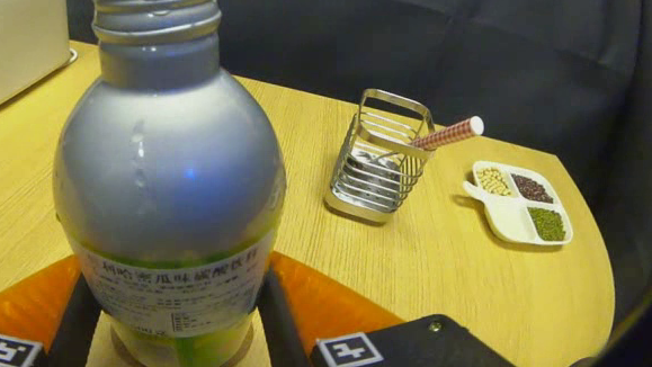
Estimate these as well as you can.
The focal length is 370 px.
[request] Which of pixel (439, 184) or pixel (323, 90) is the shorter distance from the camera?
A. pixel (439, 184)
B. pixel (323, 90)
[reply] A.
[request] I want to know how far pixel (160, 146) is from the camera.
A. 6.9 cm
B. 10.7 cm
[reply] A.
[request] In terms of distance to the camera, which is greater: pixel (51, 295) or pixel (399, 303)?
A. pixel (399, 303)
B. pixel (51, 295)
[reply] A.
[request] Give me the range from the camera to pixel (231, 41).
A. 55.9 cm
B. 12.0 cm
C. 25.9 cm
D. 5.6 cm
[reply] A.
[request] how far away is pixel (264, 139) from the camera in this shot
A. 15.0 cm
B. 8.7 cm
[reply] B.
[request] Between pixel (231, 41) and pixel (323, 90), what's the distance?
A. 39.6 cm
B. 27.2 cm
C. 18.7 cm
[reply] C.
